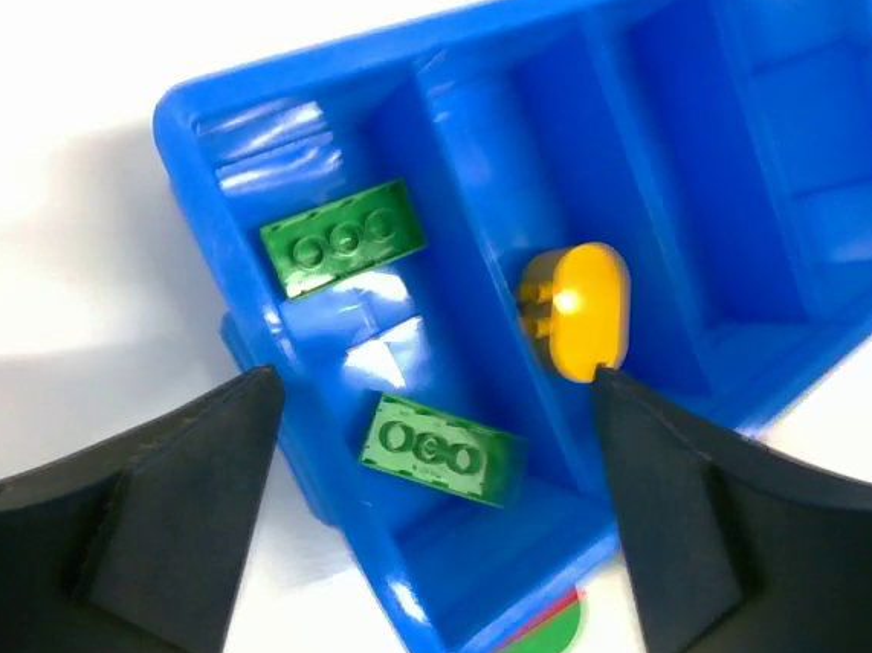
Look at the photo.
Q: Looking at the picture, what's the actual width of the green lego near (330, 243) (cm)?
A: 3.0 cm
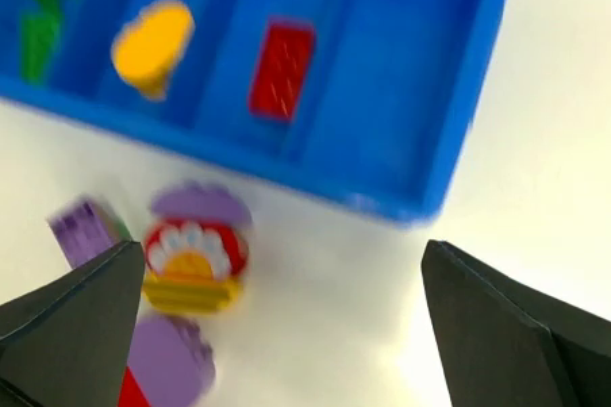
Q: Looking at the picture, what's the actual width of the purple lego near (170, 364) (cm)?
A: 4.5 cm
